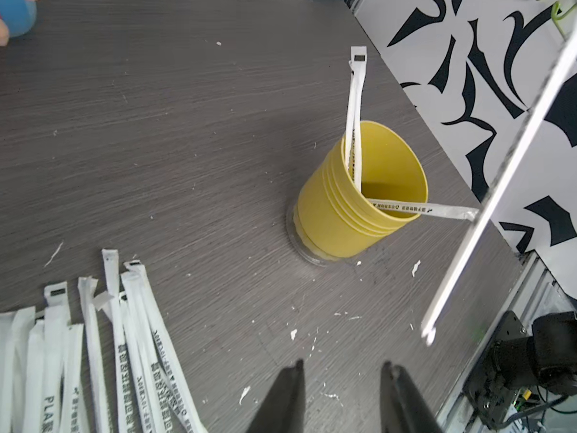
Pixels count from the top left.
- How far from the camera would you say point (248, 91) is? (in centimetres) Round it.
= 51
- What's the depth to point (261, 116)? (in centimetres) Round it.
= 50
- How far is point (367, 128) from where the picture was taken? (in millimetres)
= 355
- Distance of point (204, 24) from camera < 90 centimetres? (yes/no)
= Yes
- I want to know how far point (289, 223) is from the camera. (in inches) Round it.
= 17
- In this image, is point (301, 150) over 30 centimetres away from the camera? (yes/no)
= Yes
